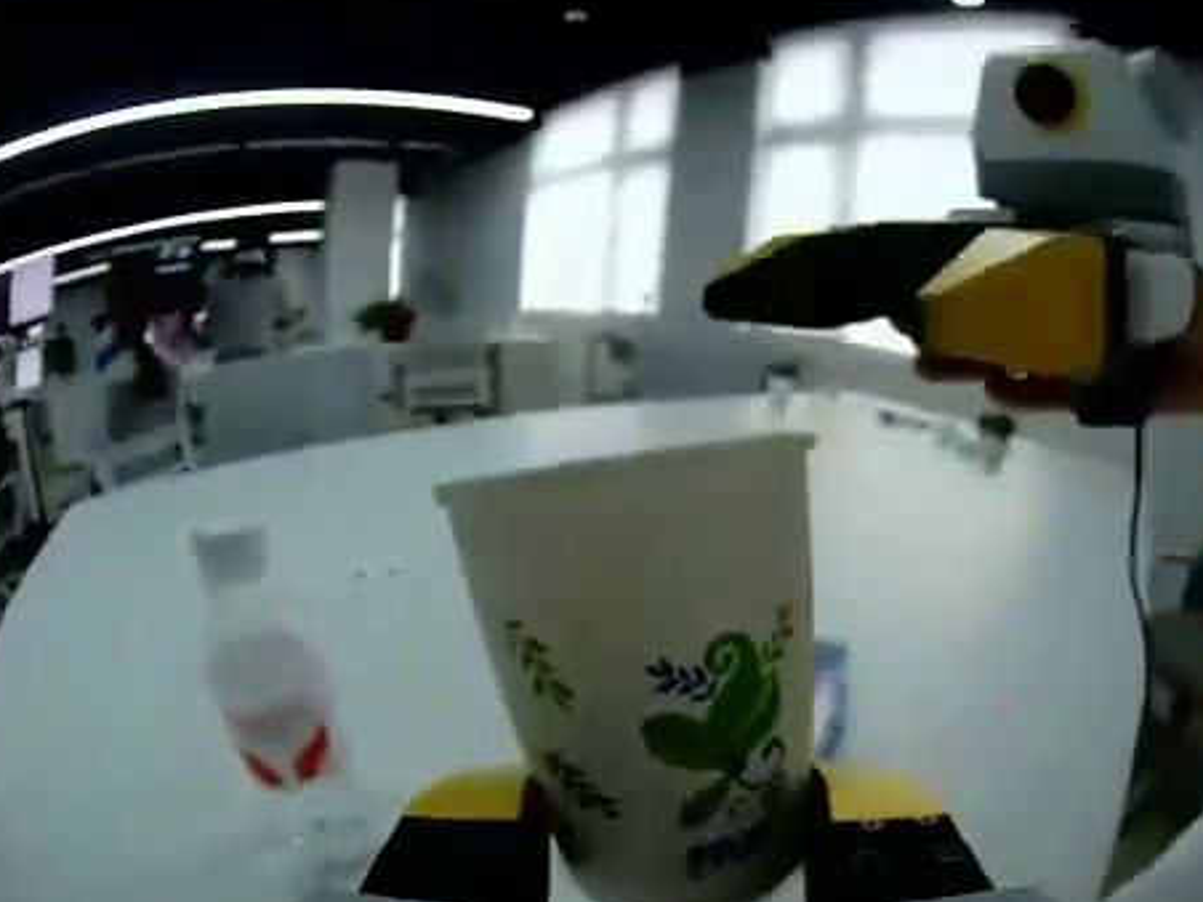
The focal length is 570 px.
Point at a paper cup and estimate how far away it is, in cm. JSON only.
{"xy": [640, 586], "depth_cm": 6.9}
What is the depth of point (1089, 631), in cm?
46.9
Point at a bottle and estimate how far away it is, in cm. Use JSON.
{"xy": [267, 679], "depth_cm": 17.8}
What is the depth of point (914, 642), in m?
0.46
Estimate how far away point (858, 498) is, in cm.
81.8
